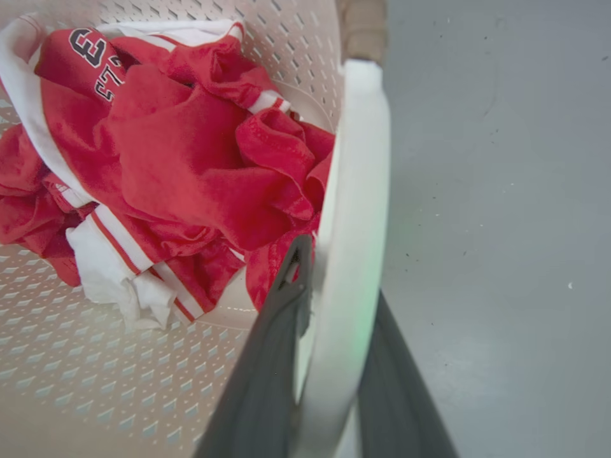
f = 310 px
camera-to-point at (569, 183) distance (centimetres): 20.9
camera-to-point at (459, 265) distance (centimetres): 23.4
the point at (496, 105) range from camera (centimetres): 21.2
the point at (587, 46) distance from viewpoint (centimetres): 19.4
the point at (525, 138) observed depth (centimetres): 21.1
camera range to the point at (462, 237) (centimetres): 23.0
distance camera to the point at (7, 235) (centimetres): 20.8
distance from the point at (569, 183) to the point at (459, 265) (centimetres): 9.5
